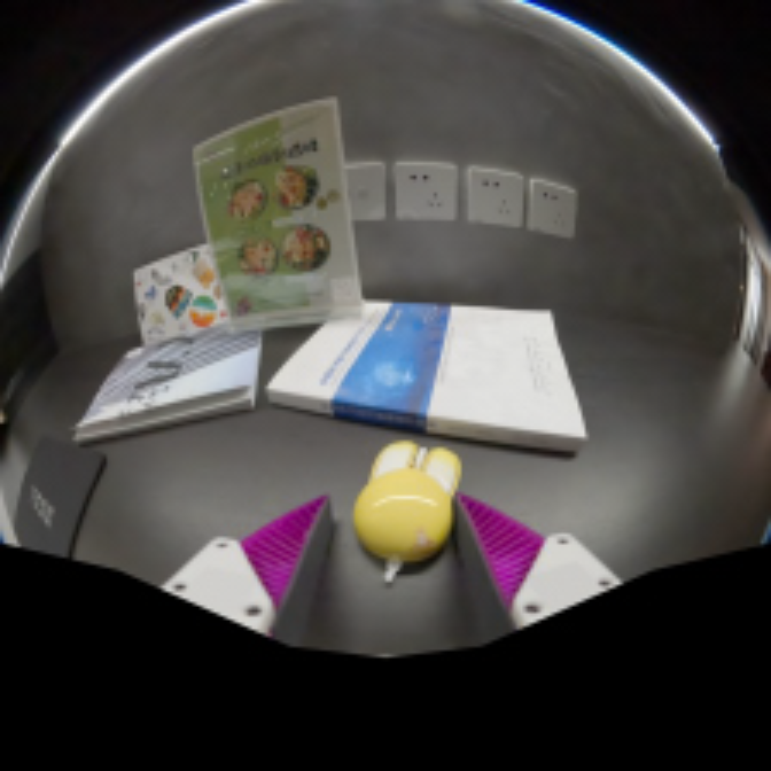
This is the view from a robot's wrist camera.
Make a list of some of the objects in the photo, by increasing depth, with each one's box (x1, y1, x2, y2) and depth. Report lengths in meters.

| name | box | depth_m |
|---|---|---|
| yellow computer mouse | [355, 441, 461, 582] | 0.142 |
| white and blue book | [268, 303, 589, 451] | 0.282 |
| green food menu | [193, 100, 361, 327] | 0.307 |
| gray striped book | [76, 330, 262, 444] | 0.321 |
| white wall socket | [527, 179, 578, 237] | 0.352 |
| white wall socket | [468, 165, 523, 227] | 0.357 |
| white wall socket | [344, 162, 386, 220] | 0.358 |
| white wall socket | [396, 162, 458, 220] | 0.361 |
| white illustrated card | [134, 244, 231, 344] | 0.413 |

